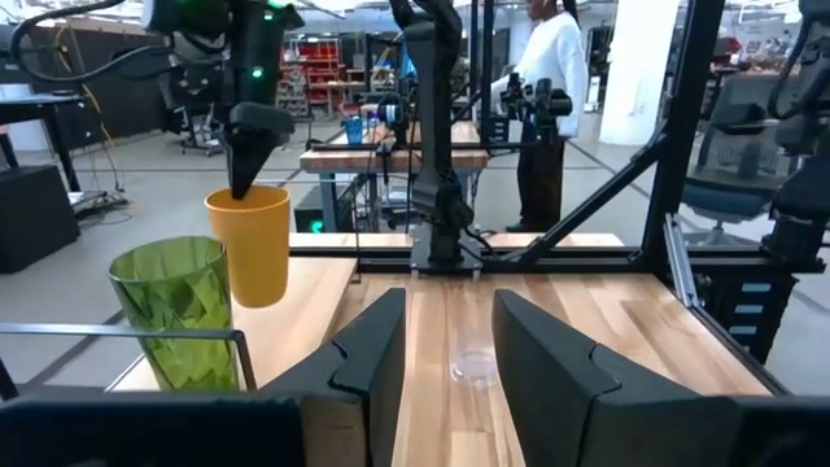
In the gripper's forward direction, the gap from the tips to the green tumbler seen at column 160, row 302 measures 191 mm.
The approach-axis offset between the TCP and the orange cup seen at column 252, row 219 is 308 mm.
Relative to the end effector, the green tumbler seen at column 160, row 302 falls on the left.
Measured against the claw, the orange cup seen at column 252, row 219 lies left.
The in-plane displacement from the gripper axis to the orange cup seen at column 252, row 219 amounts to 180 mm left and 73 mm down.
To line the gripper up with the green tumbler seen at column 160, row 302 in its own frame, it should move 212 mm left and 104 mm down.
